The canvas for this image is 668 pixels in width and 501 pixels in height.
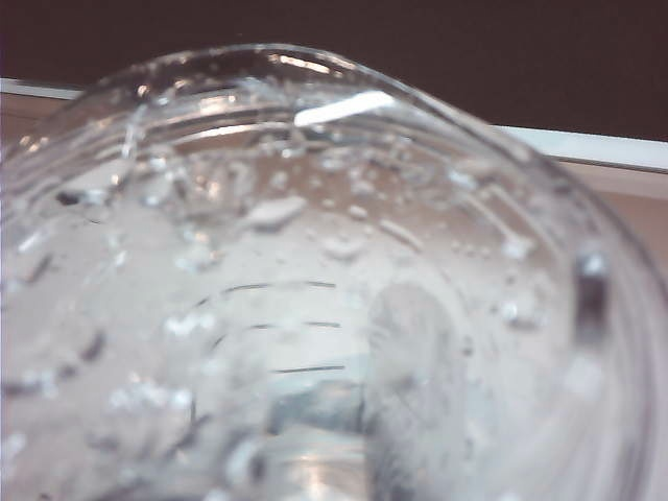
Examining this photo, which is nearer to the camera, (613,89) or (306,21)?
(613,89)

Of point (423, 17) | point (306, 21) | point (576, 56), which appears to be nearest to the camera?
point (576, 56)

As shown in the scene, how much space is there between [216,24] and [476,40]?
179 millimetres

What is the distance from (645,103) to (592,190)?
48 millimetres

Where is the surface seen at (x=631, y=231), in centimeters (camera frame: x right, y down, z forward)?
(13.7, -0.8, 22.3)

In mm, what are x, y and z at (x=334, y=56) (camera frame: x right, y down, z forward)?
(-3, -122, 302)

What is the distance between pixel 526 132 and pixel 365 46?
0.112m

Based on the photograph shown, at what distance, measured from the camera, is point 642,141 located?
0.265m

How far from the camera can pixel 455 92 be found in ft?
0.915

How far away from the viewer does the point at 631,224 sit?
0.744 feet

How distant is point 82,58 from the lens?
0.414 meters

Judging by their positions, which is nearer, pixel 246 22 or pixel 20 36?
pixel 246 22

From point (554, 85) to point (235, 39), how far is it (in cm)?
20.9

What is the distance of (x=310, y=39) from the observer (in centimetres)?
30.3

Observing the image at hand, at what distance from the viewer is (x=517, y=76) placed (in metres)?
0.258

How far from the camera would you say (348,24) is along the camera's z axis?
0.285m

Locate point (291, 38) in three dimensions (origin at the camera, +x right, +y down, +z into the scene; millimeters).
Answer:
(-31, -136, 308)

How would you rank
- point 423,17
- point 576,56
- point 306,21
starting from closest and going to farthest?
point 576,56
point 423,17
point 306,21

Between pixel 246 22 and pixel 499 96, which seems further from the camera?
pixel 246 22

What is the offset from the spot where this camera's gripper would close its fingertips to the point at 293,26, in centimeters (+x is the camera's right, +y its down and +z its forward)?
(-2.0, -17.8, 20.7)

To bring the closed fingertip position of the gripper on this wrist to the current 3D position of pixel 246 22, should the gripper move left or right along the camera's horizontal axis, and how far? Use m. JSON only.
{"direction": "left", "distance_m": 0.053}

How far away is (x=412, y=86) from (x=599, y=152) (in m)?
0.116

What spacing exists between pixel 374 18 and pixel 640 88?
0.477 ft

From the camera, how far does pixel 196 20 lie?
334mm

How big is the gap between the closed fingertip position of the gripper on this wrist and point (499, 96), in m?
0.234

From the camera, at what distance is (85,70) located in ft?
1.383
